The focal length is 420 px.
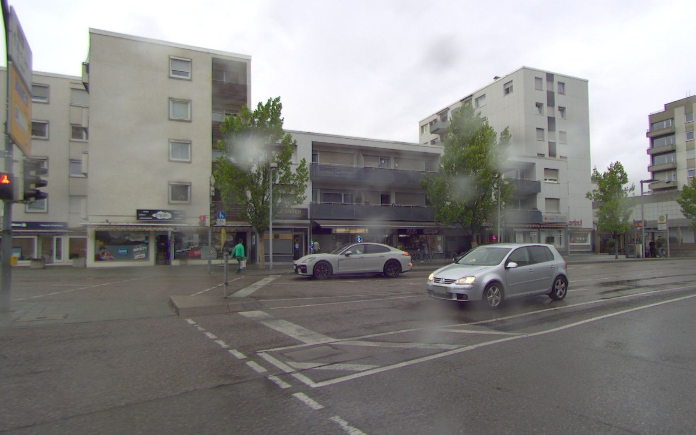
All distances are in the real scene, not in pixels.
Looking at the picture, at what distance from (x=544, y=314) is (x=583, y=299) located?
2.57 meters

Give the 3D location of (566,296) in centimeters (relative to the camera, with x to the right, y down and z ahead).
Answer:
(567, 196, 1075)

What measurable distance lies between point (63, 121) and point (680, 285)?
40.3 m

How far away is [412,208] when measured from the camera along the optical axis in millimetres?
33517

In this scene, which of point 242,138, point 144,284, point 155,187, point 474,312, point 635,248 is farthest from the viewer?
point 635,248

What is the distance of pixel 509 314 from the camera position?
8.77 metres

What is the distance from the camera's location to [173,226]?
28.5 meters

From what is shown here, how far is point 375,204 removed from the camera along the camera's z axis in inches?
1274

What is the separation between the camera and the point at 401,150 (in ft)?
115

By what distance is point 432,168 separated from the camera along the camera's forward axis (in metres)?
36.2

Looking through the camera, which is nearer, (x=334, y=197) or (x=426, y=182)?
(x=426, y=182)

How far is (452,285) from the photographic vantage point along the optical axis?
9.60 meters

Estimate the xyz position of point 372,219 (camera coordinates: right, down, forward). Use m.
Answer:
(1.89, 0.13, 32.06)

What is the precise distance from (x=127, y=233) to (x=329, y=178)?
14.0 m

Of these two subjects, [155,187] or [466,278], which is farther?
[155,187]

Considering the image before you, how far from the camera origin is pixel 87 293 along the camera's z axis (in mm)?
11826

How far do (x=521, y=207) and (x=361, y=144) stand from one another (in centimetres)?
1806

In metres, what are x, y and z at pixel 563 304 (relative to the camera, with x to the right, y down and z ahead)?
(5.09, 1.96, 9.78)

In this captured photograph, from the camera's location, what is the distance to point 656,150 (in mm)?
73849

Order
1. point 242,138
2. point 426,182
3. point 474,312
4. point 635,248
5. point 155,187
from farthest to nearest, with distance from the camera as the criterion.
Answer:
point 635,248
point 426,182
point 155,187
point 242,138
point 474,312

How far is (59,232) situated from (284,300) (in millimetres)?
31267

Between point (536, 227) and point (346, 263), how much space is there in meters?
28.3
